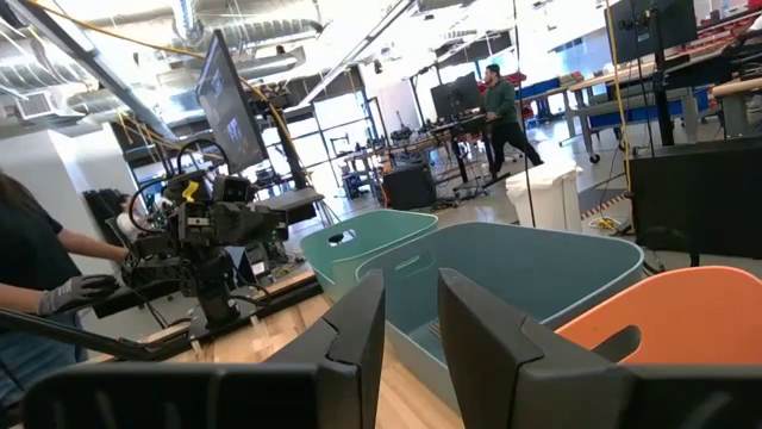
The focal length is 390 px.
How much left-right adjustment before the fingers are lined up with the orange bin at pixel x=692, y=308? A rough figure will do.
right: 20 centimetres
I need the approach-axis distance from the fingertips to the orange bin. A rough figure will do.
~13 centimetres
Give the up/down error between the gripper's forward axis and the orange bin, measured in the wrist camera view. A rough figure will do.
down: 9 centimetres
